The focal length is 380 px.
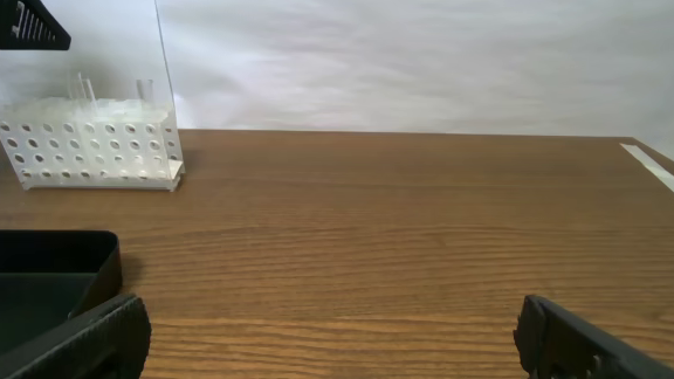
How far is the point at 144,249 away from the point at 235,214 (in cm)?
9.9

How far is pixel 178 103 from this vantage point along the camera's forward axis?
0.59 m

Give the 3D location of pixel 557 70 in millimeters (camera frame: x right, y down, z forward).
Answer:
(337, -181, 592)

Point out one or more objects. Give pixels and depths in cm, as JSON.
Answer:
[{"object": "holed rack", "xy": [89, 150], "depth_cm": 42.3}]

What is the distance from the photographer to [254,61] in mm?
571

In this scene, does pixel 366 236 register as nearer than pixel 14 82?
Yes

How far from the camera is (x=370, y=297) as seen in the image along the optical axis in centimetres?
32.6

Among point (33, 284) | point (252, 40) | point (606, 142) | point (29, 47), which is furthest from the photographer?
point (606, 142)

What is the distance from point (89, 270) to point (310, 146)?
33.4cm

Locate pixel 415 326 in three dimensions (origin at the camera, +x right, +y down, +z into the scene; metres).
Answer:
(0.063, 0.109, 0.301)

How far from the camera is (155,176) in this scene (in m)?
0.44

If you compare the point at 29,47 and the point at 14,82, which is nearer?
the point at 29,47

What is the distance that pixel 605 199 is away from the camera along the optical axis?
485 millimetres

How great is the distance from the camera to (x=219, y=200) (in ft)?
1.46

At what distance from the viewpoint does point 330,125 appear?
2.067 feet

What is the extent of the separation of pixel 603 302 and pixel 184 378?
34.8cm

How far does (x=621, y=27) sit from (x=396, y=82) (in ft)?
1.08

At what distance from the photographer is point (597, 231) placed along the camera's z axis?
425 mm
